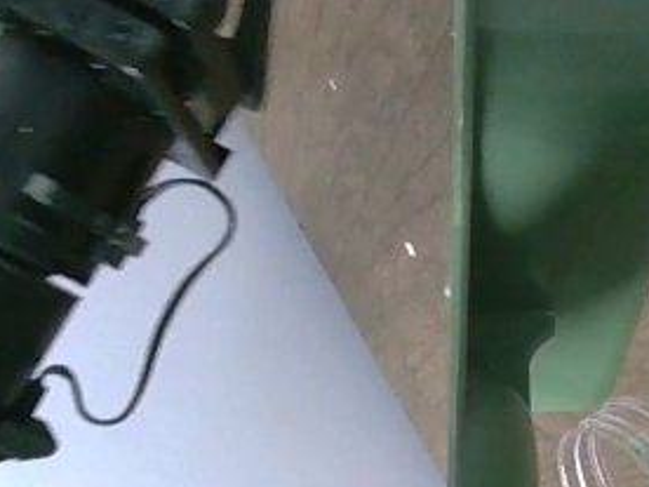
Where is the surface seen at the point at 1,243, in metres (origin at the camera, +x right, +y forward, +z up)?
(-0.087, 0.269, -0.001)

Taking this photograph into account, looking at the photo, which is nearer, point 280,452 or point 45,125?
point 45,125

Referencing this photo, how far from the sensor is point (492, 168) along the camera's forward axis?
0.08m

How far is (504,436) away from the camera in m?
0.09

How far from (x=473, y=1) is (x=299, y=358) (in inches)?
30.58

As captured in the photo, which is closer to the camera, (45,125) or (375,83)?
(45,125)

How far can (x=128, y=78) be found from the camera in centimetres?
26.1

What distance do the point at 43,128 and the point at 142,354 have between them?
1.892ft

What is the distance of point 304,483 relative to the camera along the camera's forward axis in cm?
80.5

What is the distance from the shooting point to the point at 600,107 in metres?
0.08

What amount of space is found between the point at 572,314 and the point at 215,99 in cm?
21.1

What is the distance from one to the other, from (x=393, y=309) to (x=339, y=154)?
0.13 metres

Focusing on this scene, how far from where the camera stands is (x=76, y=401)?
0.80 meters

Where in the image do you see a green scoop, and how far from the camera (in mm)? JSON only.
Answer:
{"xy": [574, 55], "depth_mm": 79}

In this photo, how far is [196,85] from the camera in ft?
0.94

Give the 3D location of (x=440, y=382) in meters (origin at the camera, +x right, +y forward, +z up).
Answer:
(0.089, 0.692, -0.106)

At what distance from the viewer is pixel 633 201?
86 millimetres

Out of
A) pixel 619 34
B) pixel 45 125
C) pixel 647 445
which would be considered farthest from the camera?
pixel 45 125
